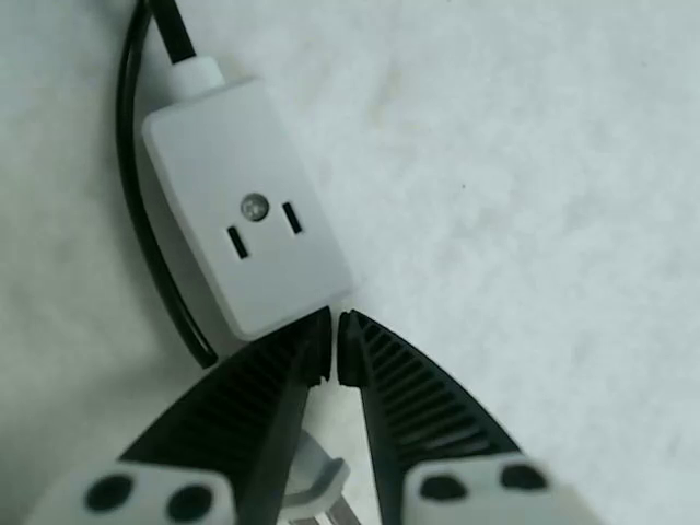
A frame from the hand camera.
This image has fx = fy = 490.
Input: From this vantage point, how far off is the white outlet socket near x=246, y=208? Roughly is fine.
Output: Its depth is about 0.11 meters.
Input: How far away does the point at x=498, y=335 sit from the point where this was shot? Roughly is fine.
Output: The depth is 0.13 meters.
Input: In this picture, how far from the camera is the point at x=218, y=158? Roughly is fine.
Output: About 0.11 meters.
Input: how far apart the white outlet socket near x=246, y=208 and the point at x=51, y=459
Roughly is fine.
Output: I get 0.07 meters.
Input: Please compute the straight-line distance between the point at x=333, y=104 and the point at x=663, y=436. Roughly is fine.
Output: It comes to 0.13 meters.
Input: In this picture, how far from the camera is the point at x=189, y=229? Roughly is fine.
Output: Close to 0.11 meters.
